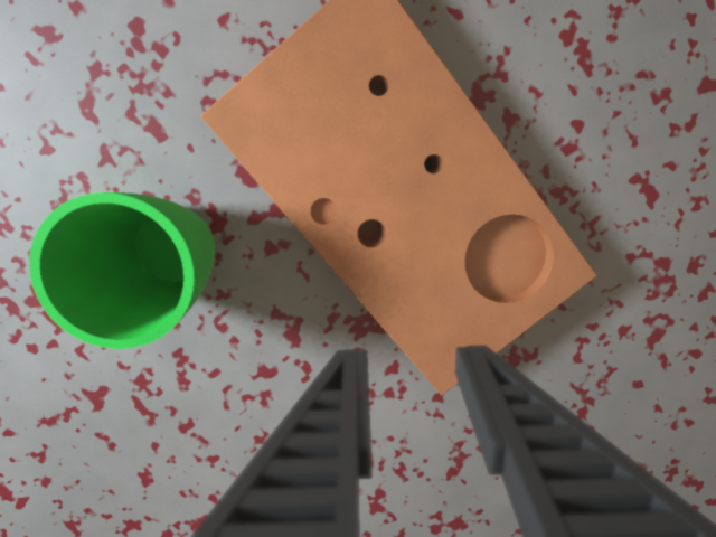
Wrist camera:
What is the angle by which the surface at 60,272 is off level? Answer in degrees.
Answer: 87 deg
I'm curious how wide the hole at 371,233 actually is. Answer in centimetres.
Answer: 1.4 centimetres
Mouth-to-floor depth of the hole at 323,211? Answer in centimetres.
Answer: 0.4 centimetres
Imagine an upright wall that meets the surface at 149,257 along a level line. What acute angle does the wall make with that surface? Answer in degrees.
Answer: 90 deg
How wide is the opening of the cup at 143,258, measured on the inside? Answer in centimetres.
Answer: 5.2 centimetres
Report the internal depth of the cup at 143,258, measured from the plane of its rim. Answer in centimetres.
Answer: 6.3 centimetres
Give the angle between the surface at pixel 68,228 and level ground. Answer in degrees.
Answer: 87 deg
